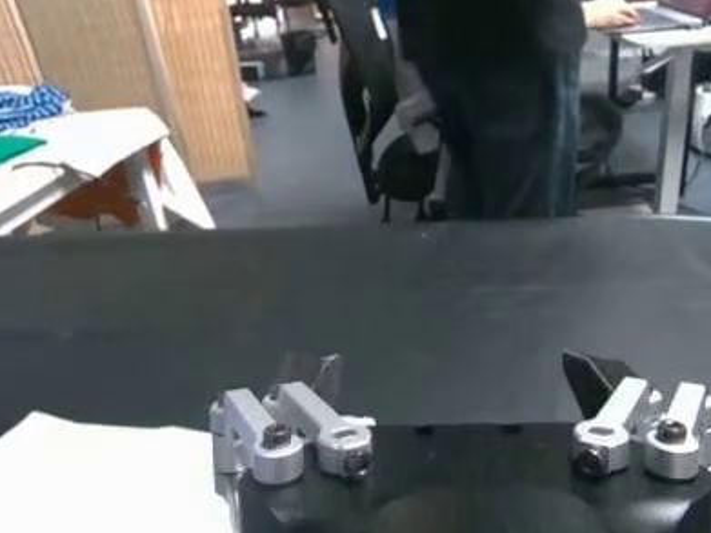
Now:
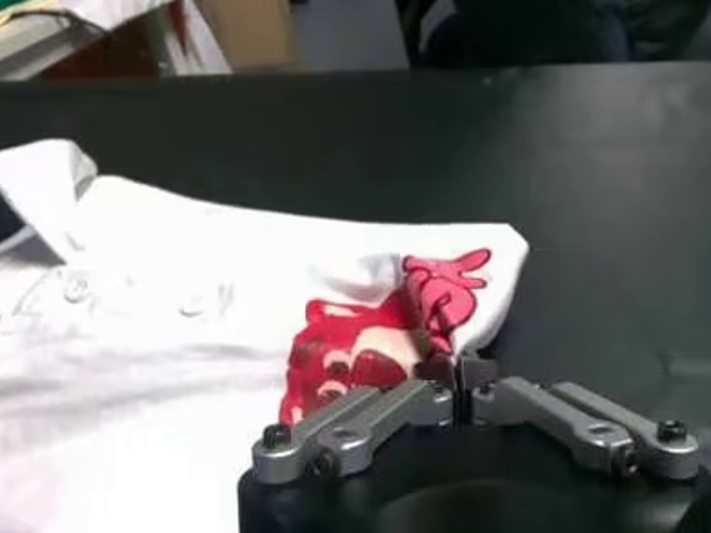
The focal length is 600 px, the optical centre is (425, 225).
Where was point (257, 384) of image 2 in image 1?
hidden
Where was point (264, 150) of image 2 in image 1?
[251, 299]
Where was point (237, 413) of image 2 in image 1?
hidden
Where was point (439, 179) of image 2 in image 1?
[387, 322]
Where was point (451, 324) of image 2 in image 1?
hidden
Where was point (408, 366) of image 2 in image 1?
hidden
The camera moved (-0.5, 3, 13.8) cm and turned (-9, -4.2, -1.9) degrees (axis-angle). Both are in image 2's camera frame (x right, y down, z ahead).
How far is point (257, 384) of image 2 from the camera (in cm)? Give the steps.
In image 1: hidden, so can't triangulate
Depth ≈ 25.1 cm
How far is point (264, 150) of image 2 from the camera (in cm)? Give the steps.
In image 1: (251, 299)
Lens distortion: small
Without the rotation = (251, 299) rotated by (9, 4.2, 1.9) degrees = (298, 199)
Disparity in y = 199 − 150 = 49 px
Pixels from centre = 199 − 225 = -26 px
Depth = (focal length × move down − pixels from centre × move ahead) ÷ disparity = (600 × 3 − (-26) × 13.8) ÷ 49 = (1800 − (-358.8)) ÷ 49 = 2158.8 ÷ 49 = 44.1 cm
